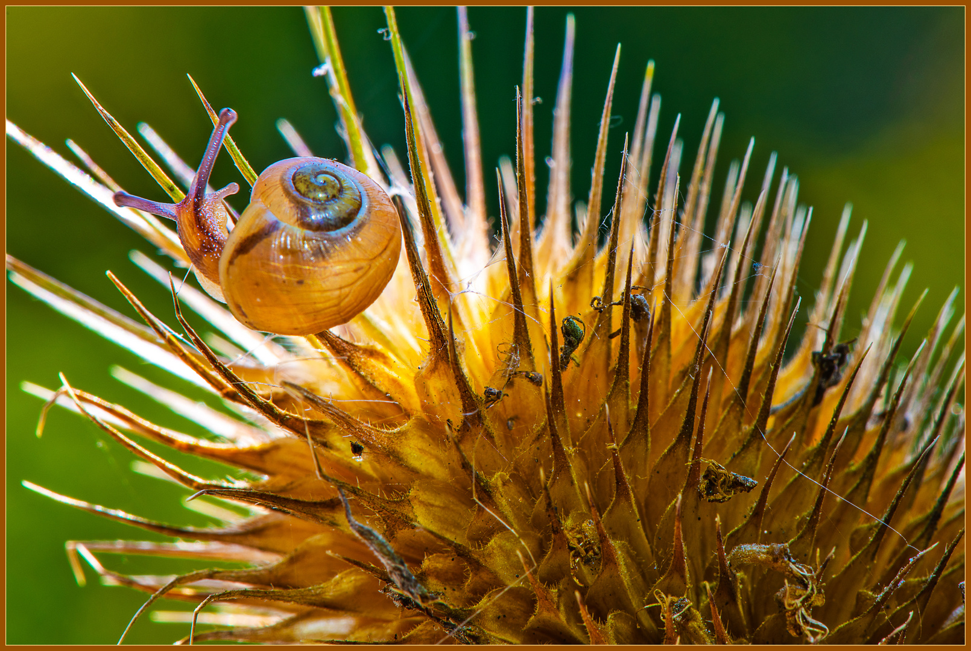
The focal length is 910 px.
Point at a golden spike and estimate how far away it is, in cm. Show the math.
Pixel: (592, 207)
Endpoints: (569, 308), (617, 44)
Size in pixels = sqrt((617 - 569)^2 + (308 - 44)^2) = 268 px
Real size: about 1.3 cm
Depth = focal length * real size / size in pixels = 910 * 1.3 / 268 = 4.4 cm
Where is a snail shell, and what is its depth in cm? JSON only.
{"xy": [310, 248], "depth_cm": 3.6}
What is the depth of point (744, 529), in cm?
3.9
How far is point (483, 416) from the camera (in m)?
0.039
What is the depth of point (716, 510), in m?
0.039
